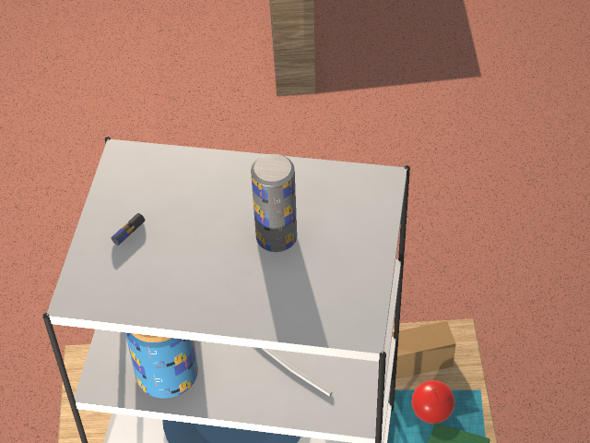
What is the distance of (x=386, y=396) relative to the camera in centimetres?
189.7

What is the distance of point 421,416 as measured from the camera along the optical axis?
81.94 inches

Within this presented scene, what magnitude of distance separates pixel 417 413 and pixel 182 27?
87.15 inches

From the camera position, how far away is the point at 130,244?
5.213 ft

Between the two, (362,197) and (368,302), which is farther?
(362,197)

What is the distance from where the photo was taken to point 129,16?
4.04 metres

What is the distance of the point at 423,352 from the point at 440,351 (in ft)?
0.10

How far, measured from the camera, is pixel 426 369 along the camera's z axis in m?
2.17

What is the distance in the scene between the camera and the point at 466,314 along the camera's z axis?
323.7 cm

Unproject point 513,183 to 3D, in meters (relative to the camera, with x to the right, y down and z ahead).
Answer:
(0.627, -0.110, 3.529)

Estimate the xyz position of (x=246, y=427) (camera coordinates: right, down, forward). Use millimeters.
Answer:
(-65, 276, 1652)

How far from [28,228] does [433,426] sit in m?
1.73

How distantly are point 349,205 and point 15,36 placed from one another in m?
2.63

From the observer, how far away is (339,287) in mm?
1535

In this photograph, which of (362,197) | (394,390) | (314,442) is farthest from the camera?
(394,390)

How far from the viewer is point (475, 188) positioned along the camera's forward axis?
351.9 cm

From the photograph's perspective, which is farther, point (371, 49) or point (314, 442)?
point (371, 49)
